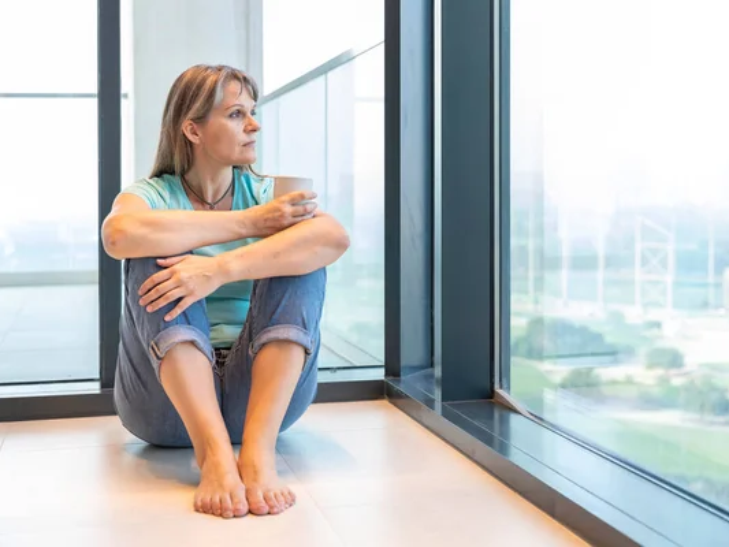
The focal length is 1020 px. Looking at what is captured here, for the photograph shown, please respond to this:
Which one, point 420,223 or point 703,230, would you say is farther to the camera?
point 420,223

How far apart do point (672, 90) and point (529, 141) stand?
0.64 metres

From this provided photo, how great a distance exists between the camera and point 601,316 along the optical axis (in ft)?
6.91

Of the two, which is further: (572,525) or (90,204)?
(90,204)

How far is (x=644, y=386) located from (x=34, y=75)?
174 centimetres

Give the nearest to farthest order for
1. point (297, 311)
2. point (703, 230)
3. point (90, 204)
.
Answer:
point (703, 230)
point (297, 311)
point (90, 204)

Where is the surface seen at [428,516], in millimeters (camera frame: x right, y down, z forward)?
(117, 443, 1863)

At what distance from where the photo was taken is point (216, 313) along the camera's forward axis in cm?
230

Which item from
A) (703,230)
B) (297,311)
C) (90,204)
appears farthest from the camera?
(90,204)

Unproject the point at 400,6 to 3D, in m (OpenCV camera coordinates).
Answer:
(0.10, -0.77, 2.95)

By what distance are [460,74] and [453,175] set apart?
26 cm

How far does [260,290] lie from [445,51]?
2.82 feet

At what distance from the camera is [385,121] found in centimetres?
304

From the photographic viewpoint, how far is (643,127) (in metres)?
1.93

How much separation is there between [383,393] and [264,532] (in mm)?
1203

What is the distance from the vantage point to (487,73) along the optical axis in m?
2.60

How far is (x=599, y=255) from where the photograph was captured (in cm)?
209

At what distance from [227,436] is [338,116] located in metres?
1.34

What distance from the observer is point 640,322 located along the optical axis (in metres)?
1.96

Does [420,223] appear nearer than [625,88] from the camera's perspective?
No

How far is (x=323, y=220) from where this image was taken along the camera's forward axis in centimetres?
212

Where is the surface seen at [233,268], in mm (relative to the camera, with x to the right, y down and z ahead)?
(-262, -10, 2032)

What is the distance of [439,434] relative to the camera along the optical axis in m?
2.47
